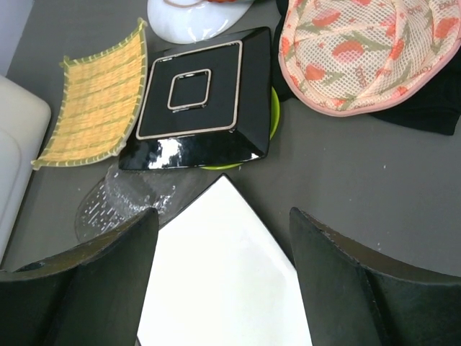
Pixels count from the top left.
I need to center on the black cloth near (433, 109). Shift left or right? right
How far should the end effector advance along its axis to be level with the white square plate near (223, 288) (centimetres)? 2.9 cm
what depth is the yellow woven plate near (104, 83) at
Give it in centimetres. 47.3 cm
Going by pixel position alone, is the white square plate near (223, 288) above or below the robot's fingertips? below
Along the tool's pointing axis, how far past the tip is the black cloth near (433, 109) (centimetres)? 15.6 cm
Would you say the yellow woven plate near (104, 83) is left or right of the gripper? left
